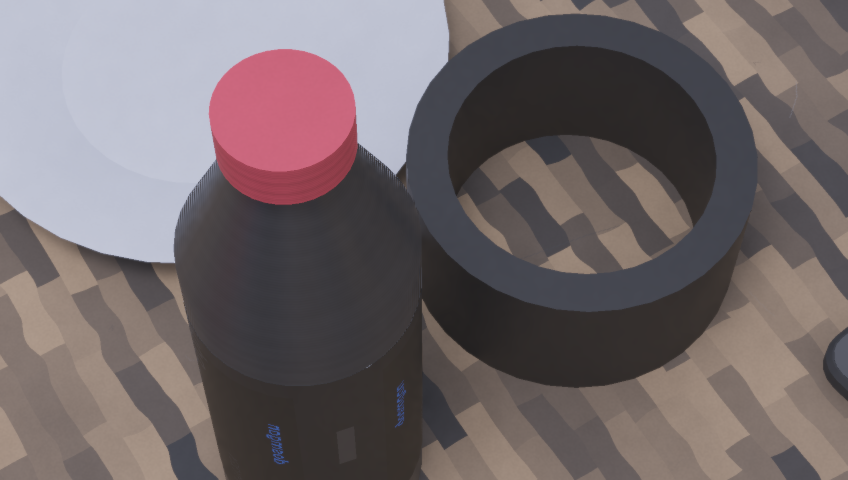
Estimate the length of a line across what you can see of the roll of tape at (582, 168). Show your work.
Physical size ≈ 10.9 cm
Edges: (582, 14), (582, 386)
Size in the image = 386 − 14 = 372 px
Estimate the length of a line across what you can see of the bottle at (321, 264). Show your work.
Physical size ≈ 5.6 cm
Edges: (175, 264), (421, 264)
Size in the image = 421 − 175 = 246 px
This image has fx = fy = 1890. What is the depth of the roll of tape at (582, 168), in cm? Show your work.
Distance from the camera = focal length × physical size / size in the image = 1890 × 10.9 / 372 = 55.4 cm
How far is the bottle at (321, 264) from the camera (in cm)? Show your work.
Distance from the camera = focal length × physical size / size in the image = 1890 × 5.6 / 246 = 43.0 cm
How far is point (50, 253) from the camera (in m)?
0.574
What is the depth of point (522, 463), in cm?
54.0
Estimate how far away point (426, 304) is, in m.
0.563
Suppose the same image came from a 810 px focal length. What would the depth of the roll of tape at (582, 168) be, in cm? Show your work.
Distance from the camera = focal length × physical size / size in the image = 810 × 10.9 / 372 = 23.7 cm
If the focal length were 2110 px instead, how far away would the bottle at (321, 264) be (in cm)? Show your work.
Distance from the camera = focal length × physical size / size in the image = 2110 × 5.6 / 246 = 48.0 cm
